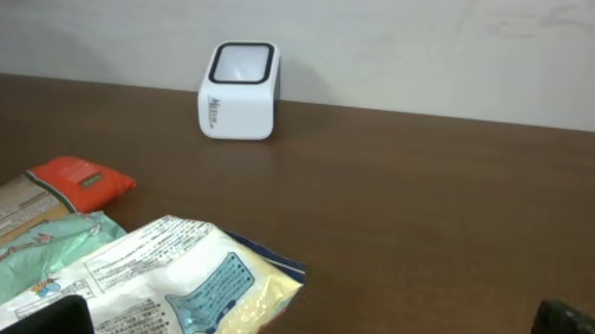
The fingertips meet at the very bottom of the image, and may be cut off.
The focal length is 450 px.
Moving straight along its axis, the tool tip reaches the level of the white-yellow bag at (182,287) after 16.0 cm.
The off-center distance of the white-yellow bag from the gripper centerline is 8.5 cm to the left.
